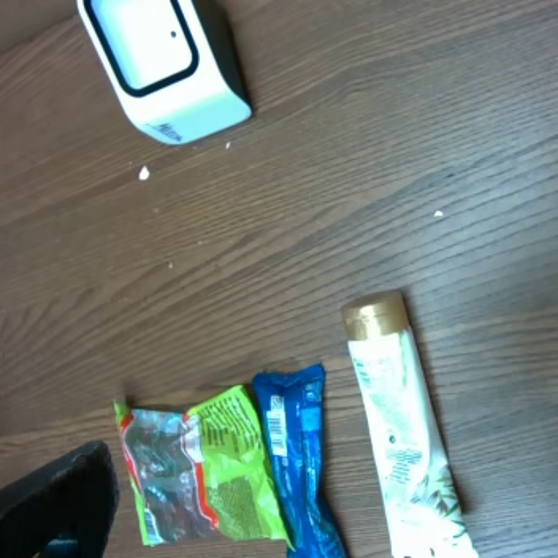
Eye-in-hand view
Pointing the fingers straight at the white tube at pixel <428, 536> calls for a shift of 5 centimetres to the right and 26 centimetres down.
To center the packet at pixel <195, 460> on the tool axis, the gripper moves 14 centimetres to the left and 26 centimetres down.
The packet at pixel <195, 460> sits 41 centimetres from the gripper's fingertips.
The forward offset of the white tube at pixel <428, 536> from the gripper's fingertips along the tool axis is 20 centimetres.
